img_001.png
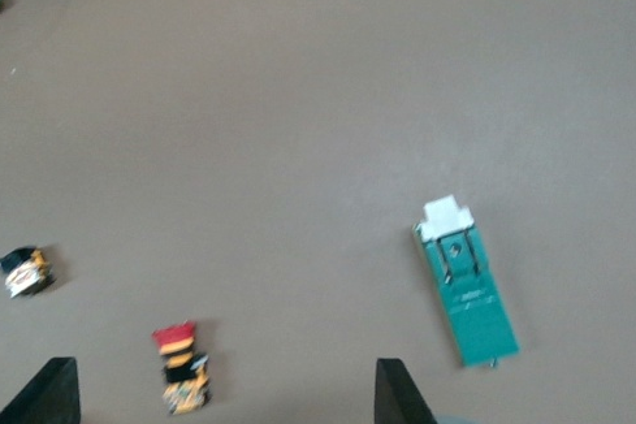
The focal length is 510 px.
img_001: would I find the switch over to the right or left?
Right.

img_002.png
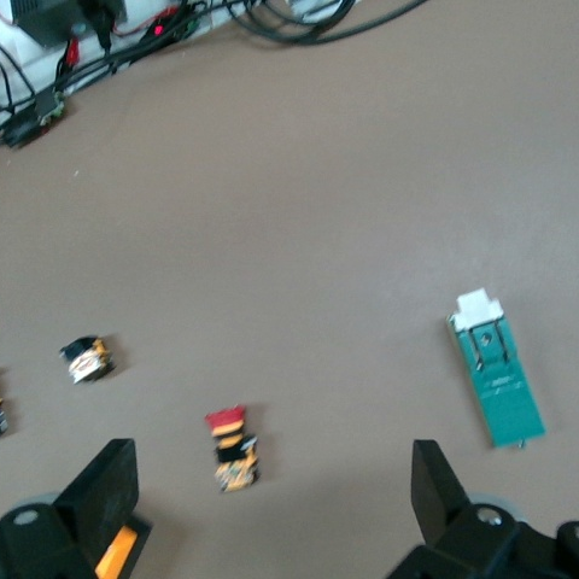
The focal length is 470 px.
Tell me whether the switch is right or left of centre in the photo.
Right.

